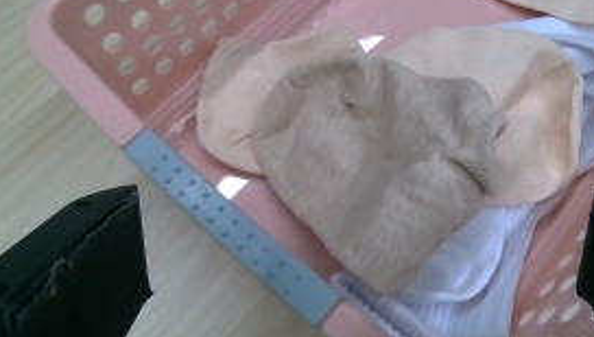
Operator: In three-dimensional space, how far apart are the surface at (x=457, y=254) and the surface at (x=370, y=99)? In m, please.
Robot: 0.076 m
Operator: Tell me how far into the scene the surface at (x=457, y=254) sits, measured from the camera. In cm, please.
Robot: 19.6 cm
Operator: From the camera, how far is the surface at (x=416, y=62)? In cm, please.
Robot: 21.7 cm
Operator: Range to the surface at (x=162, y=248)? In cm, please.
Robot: 22.0 cm
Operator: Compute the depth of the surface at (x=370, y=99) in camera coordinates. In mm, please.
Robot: 207 mm
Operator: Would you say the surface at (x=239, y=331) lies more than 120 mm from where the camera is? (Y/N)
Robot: Y
